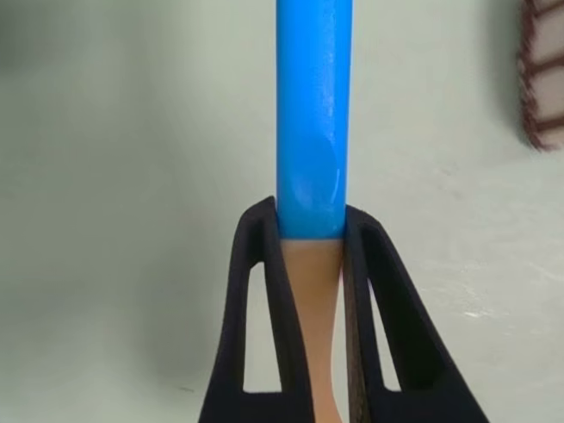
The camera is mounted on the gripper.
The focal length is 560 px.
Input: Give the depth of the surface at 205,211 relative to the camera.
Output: 221 millimetres
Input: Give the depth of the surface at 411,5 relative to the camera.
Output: 220 millimetres
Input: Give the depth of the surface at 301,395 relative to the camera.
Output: 80 millimetres
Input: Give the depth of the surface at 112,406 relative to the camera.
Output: 223 millimetres
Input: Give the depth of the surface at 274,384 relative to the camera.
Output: 222 millimetres
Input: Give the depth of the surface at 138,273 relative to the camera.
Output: 221 millimetres
